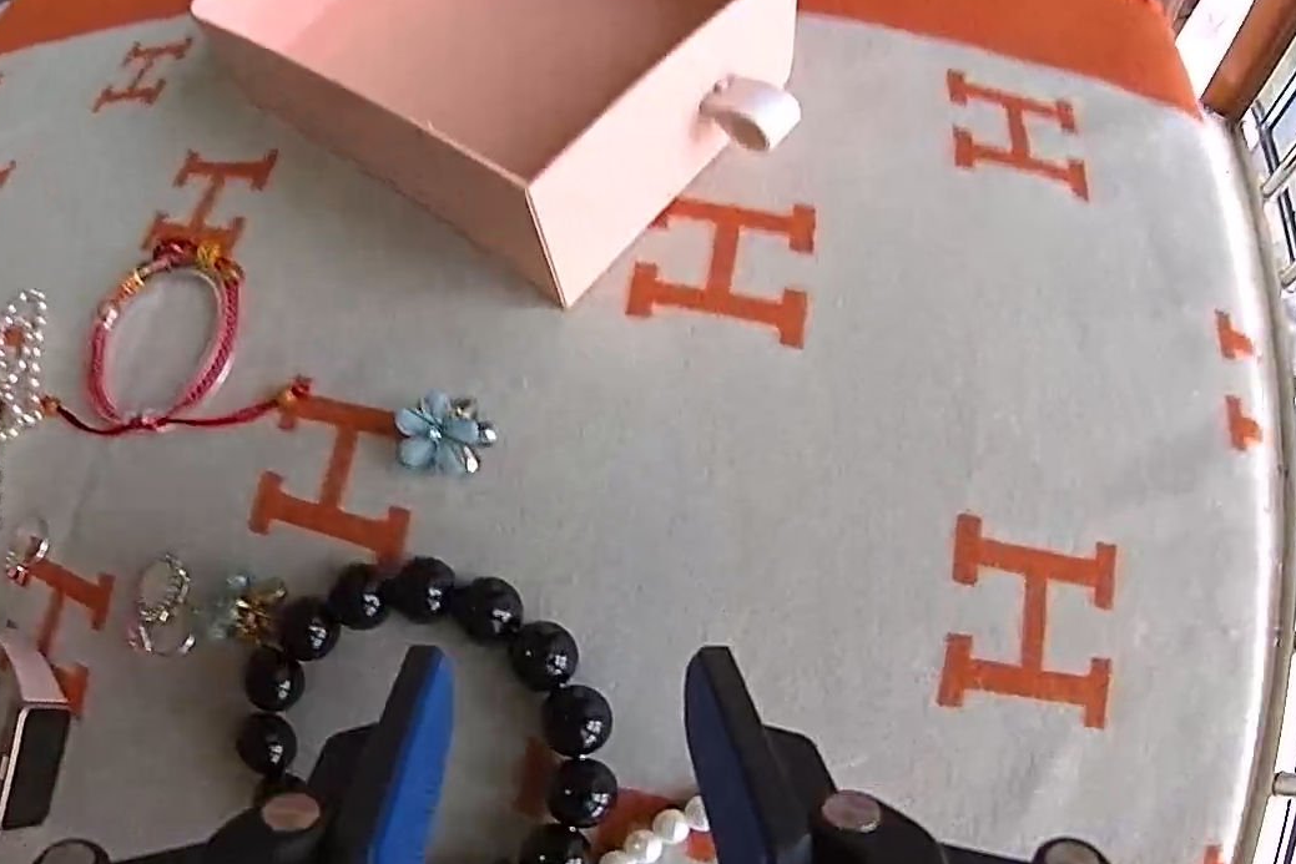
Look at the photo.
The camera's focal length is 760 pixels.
Question: Would nudging the camera leftward bring the blue flower brooch closer to the middle of the view?
Answer: yes

Question: Which half of the photo, right or left, would you crop off to keep the blue flower brooch?
Answer: right

